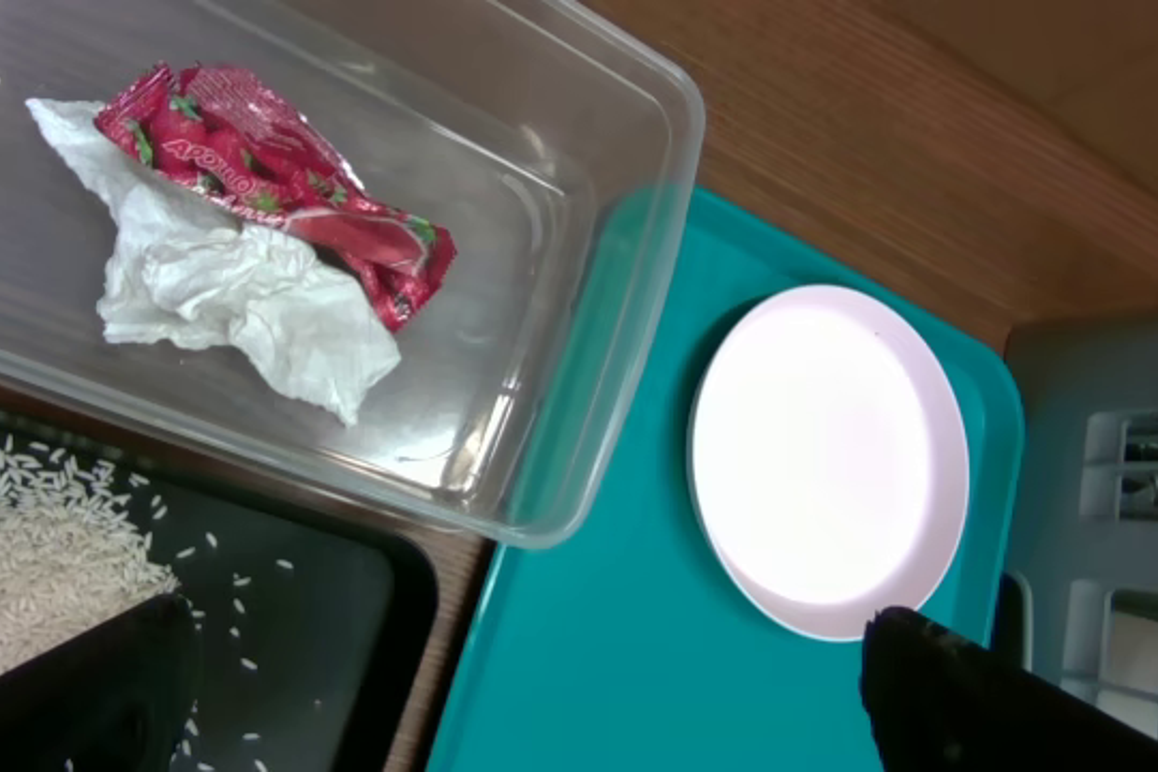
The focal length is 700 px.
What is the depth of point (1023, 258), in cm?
47.9
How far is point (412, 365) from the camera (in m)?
0.315
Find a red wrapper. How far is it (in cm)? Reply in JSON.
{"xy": [196, 121], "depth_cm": 25.1}
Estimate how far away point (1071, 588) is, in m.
0.383
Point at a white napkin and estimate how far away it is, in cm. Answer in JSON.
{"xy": [219, 281], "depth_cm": 25.7}
